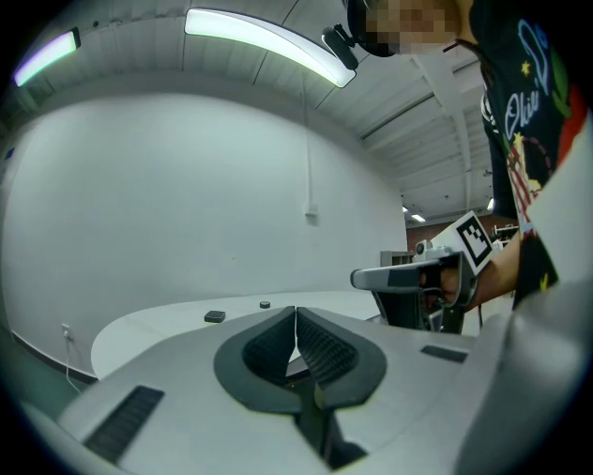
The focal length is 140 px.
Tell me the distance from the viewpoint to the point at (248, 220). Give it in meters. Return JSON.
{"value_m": 0.845}
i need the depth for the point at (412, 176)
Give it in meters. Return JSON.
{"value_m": 2.385}
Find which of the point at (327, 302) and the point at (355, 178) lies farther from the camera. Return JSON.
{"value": "point at (355, 178)"}
